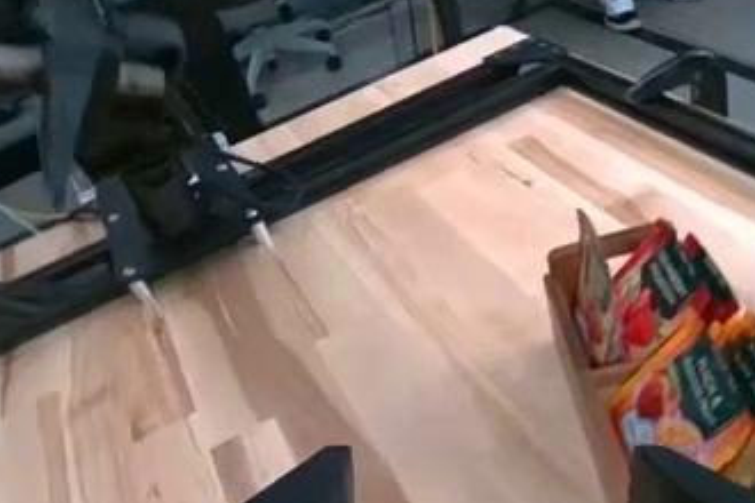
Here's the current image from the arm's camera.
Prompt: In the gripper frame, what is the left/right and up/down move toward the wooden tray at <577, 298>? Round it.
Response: 7 cm right and 6 cm down

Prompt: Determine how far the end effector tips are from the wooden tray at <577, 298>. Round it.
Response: 30 cm

